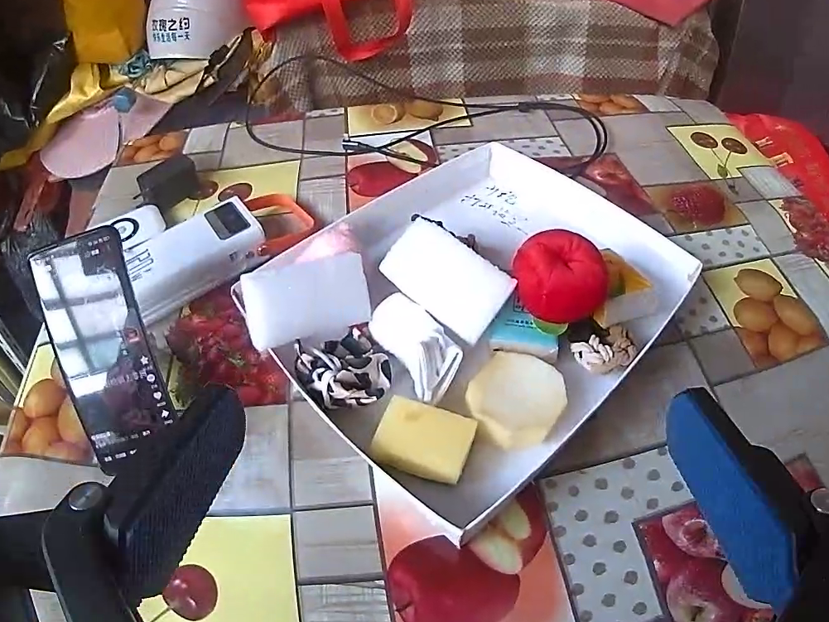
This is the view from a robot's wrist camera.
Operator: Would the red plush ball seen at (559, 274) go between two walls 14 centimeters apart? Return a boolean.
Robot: True
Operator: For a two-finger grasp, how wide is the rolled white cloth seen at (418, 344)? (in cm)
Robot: 4.0 centimeters.
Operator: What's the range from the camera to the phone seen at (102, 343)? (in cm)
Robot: 26.9 centimeters.
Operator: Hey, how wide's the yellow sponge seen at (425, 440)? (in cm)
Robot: 6.0 centimeters.
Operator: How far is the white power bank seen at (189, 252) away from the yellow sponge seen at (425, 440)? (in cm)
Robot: 26.4 centimeters.
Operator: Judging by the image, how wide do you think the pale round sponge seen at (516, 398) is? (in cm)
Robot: 6.4 centimeters.
